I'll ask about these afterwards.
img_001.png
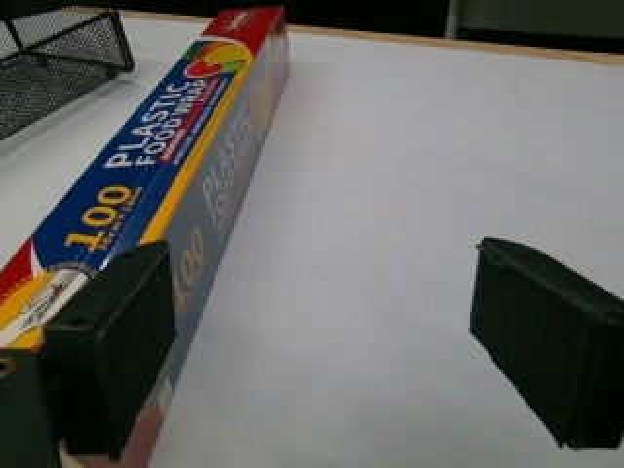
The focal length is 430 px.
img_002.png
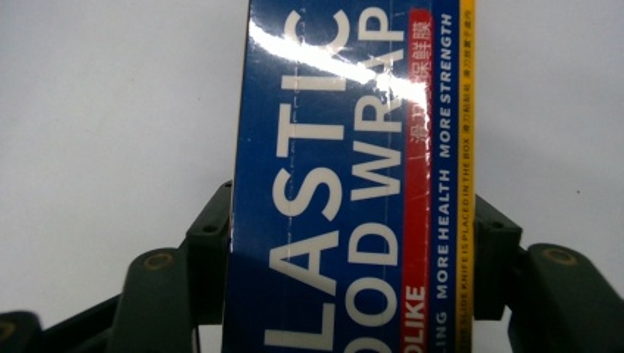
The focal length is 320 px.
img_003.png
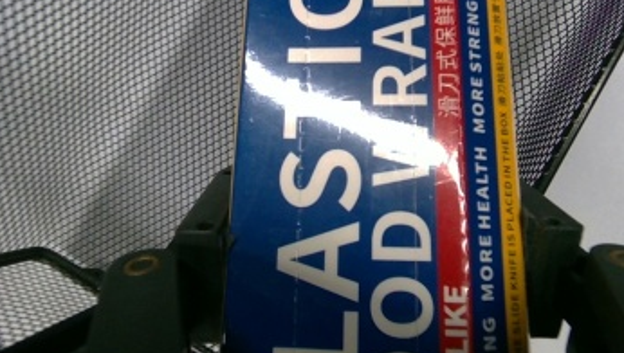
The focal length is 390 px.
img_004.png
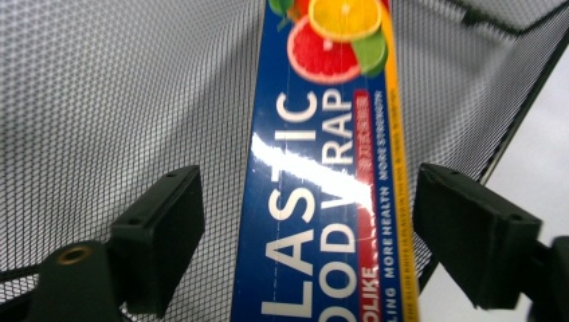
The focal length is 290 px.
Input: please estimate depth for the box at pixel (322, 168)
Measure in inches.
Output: 3.6 inches
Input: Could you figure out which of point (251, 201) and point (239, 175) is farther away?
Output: Point (239, 175)
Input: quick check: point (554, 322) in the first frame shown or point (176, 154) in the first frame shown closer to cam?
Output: Point (554, 322) in the first frame shown
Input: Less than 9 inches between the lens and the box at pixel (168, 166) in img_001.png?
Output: Yes
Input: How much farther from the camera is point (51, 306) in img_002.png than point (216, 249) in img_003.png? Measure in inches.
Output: 1.8 inches
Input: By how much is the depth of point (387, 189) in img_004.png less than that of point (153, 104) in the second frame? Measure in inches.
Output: 1.4 inches
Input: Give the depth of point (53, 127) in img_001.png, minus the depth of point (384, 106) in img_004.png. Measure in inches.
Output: 9.1 inches
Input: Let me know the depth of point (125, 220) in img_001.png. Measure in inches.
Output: 6.0 inches
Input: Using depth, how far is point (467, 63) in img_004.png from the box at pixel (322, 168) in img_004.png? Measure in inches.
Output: 6.7 inches
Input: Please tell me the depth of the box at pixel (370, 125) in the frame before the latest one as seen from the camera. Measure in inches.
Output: 2.8 inches
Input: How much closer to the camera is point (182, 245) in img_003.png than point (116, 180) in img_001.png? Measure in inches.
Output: 4.0 inches
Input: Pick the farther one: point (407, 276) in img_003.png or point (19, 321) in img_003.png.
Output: Point (19, 321) in img_003.png
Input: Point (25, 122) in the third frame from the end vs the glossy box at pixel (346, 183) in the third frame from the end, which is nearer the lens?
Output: The glossy box at pixel (346, 183) in the third frame from the end
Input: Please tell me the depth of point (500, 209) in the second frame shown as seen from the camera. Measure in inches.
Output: 4.8 inches
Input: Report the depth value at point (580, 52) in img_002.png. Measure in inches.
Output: 5.0 inches
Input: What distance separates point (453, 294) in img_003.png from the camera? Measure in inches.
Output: 2.6 inches
